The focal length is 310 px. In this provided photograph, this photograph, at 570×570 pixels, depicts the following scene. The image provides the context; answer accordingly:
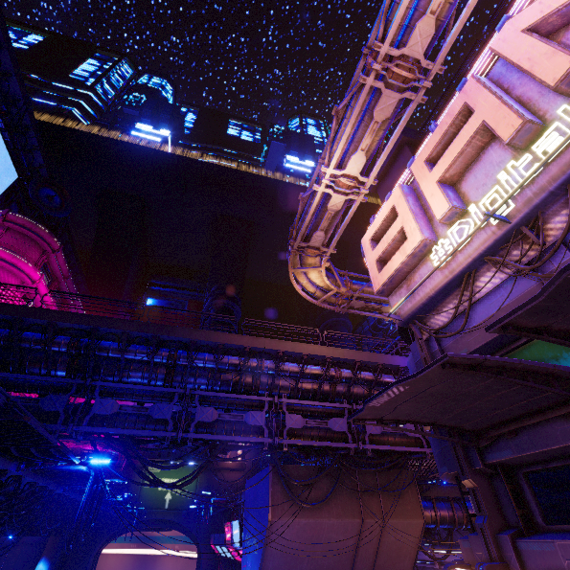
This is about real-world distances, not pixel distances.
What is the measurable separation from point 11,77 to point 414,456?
1936 inches

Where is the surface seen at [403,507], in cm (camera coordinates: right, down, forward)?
(749, 1403, 1980)

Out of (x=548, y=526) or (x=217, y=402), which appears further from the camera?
(x=217, y=402)

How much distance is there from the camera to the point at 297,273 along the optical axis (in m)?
21.2

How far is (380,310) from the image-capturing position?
2501cm

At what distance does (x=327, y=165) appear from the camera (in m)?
15.1

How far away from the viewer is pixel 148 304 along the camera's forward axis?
68.6 metres

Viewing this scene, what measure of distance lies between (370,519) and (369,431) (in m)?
5.39

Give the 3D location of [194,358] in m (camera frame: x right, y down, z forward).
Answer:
(-4.97, 4.03, 16.79)

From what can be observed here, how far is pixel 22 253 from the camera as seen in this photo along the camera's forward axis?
104ft

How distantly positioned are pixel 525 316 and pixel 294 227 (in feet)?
48.3

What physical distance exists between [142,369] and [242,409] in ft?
20.0

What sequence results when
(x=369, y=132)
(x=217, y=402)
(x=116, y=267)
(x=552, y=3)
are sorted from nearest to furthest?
1. (x=552, y=3)
2. (x=369, y=132)
3. (x=217, y=402)
4. (x=116, y=267)

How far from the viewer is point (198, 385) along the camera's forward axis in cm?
1726

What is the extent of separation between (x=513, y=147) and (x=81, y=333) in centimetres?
1980

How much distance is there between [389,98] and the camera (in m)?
12.4

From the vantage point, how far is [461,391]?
711 cm

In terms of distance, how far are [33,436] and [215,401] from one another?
939cm

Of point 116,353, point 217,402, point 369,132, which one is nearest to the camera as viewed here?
point 369,132

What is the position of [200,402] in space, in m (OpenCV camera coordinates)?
(-4.72, 6.55, 17.10)

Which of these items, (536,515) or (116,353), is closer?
(536,515)

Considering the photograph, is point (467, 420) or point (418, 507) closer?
point (467, 420)

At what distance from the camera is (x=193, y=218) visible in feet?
235
